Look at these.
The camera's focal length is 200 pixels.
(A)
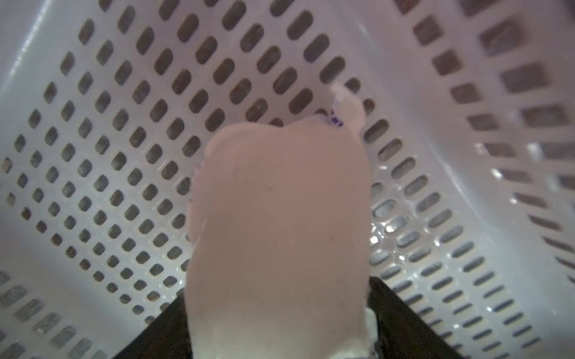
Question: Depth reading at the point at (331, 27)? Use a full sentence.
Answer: The point at (331, 27) appears at a camera distance of 7.5 centimetres.

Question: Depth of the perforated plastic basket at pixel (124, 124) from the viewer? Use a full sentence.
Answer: Judging by eye, the perforated plastic basket at pixel (124, 124) is 9.2 centimetres from the camera.

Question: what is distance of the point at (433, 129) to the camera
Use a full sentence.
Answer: In this image, the depth of the point at (433, 129) is roughly 7.9 centimetres.

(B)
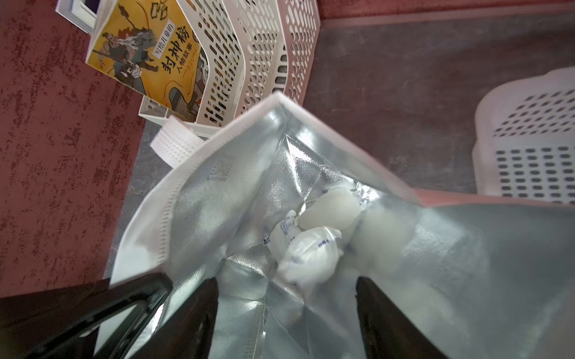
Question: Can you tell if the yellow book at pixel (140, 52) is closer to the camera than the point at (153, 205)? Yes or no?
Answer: no

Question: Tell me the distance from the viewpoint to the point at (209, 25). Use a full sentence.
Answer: The estimated depth of the point at (209, 25) from the camera is 35.3 centimetres.

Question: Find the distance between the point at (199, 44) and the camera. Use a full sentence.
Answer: Judging by eye, the point at (199, 44) is 36.3 centimetres from the camera.

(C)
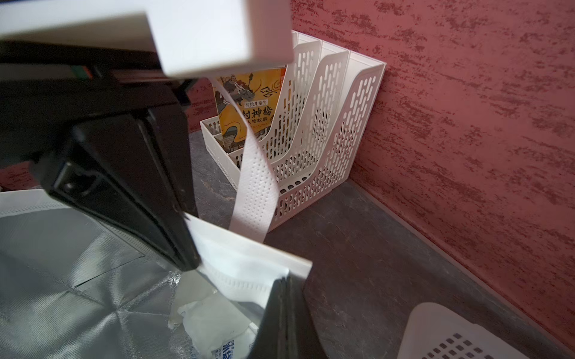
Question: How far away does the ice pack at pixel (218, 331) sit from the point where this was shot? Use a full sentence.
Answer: The distance from the camera to the ice pack at pixel (218, 331) comes out to 27.1 centimetres.

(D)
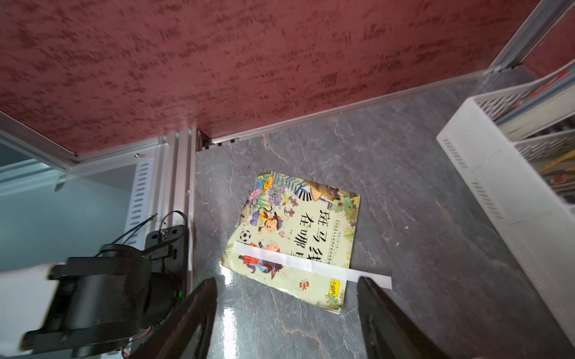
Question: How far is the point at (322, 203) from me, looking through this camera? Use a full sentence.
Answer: The camera depth at the point at (322, 203) is 33.7 centimetres.

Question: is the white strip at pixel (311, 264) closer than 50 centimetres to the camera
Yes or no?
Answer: yes

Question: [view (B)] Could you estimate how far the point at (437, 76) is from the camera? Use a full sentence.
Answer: The point at (437, 76) lies at roughly 33.1 centimetres from the camera.

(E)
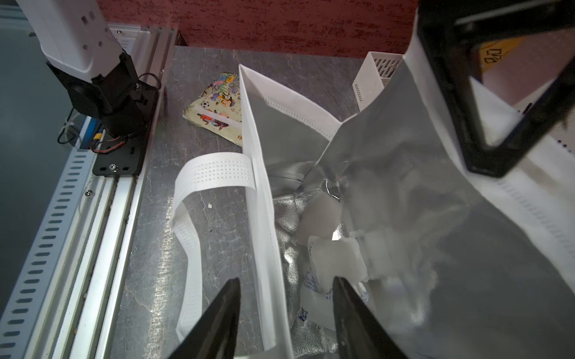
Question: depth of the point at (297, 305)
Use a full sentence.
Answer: The depth of the point at (297, 305) is 29.1 centimetres.

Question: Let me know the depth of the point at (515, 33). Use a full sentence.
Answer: Looking through the camera, the point at (515, 33) is about 7.6 centimetres away.

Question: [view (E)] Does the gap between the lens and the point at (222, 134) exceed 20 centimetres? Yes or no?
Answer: yes

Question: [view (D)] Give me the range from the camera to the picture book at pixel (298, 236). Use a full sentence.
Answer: The distance between the lens and the picture book at pixel (298, 236) is 31.6 centimetres.

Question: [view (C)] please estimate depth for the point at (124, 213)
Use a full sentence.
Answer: Relative to the camera, the point at (124, 213) sits at a depth of 10.5 centimetres.

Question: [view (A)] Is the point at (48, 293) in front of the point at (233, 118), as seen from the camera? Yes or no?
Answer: no

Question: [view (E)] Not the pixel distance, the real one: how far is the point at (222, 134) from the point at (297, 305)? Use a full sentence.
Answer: Measured in 3D, the distance from the point at (222, 134) to the point at (297, 305) is 31.1 centimetres.

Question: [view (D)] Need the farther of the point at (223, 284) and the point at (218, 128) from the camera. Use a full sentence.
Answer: Of the two, the point at (223, 284) and the point at (218, 128), the farther is the point at (218, 128).

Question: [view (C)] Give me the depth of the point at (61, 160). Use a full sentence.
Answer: The point at (61, 160) appears at a camera distance of 7.9 centimetres.

